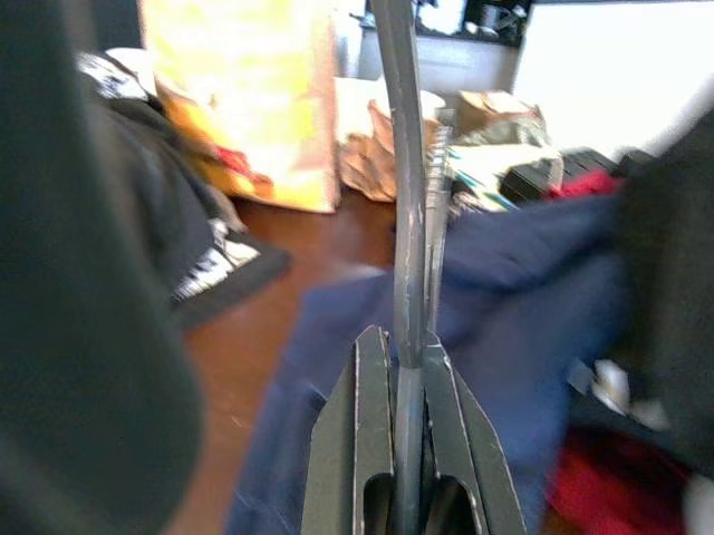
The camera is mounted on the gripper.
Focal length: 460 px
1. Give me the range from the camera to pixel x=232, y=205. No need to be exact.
48 centimeters.
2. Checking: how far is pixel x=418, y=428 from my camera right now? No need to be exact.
8 centimeters.
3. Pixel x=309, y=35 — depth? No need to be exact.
42 centimeters.
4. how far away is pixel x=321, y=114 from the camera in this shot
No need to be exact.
47 centimeters.
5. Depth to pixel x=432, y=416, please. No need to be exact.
8 centimeters.
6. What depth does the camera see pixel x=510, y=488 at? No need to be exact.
7 centimeters.
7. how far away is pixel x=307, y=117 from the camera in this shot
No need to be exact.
46 centimeters.
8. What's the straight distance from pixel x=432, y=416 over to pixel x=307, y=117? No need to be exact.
43 centimeters.
